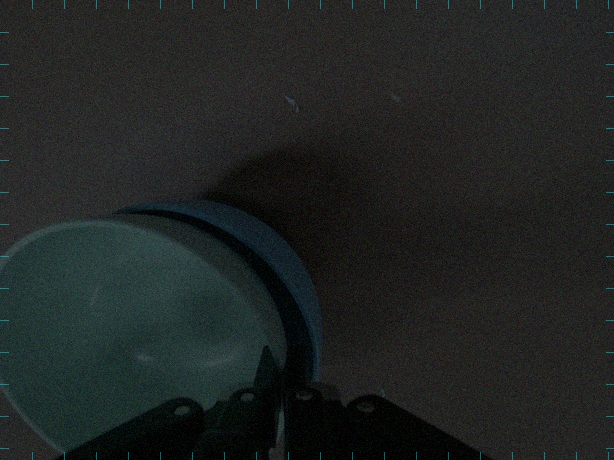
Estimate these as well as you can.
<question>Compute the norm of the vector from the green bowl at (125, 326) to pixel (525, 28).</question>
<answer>Close to 22.4 cm.</answer>
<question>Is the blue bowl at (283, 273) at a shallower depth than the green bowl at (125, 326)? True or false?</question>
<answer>true</answer>
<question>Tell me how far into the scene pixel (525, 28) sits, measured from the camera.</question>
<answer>14.5 cm from the camera.</answer>
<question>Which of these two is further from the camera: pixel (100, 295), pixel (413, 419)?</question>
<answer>Pixel (100, 295) is more distant.</answer>
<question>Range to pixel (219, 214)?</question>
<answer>The camera is 15.8 cm from pixel (219, 214).</answer>
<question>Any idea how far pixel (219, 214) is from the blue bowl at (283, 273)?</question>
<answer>About 3.7 cm apart.</answer>
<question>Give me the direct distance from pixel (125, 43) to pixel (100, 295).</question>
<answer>Estimated: 12.8 cm.</answer>
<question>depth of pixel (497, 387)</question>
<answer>About 21.3 cm.</answer>
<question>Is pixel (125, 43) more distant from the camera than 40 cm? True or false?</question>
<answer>false</answer>
